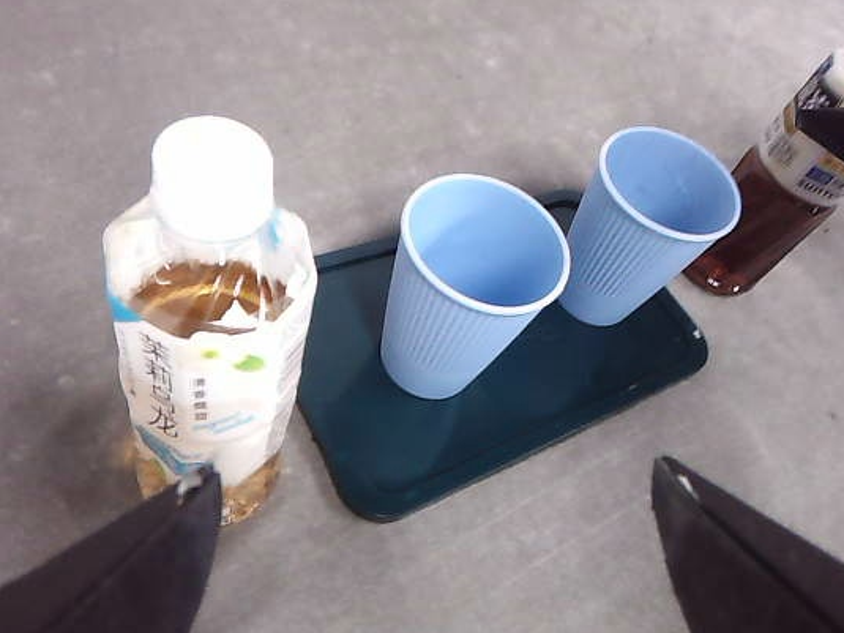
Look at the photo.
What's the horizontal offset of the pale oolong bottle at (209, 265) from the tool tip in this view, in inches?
2.6 in to the left
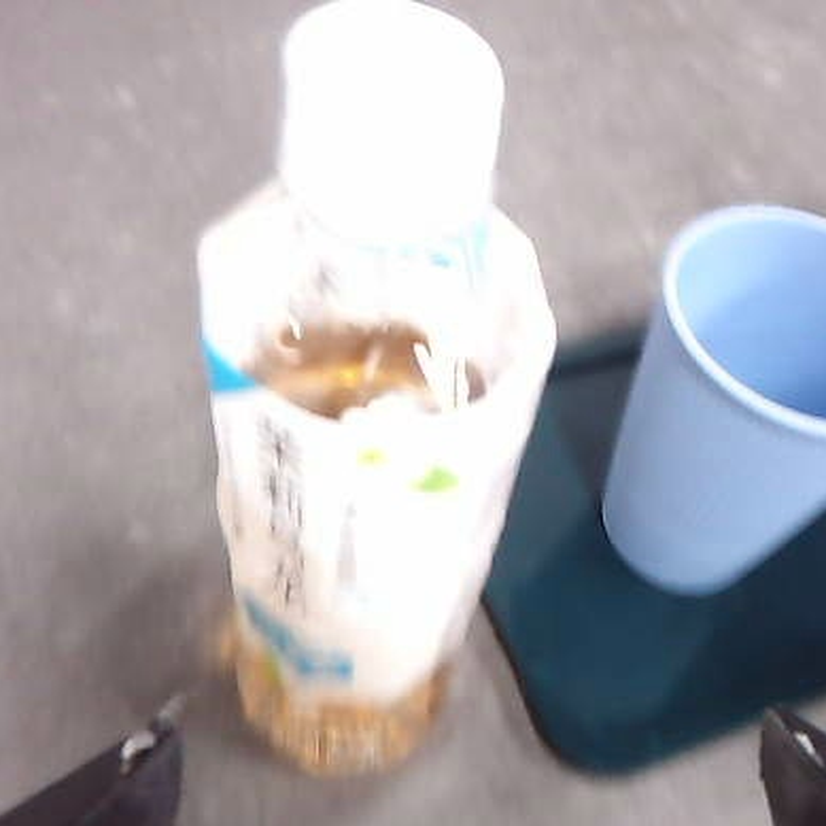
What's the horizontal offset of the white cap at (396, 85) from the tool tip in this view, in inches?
0.5 in to the left
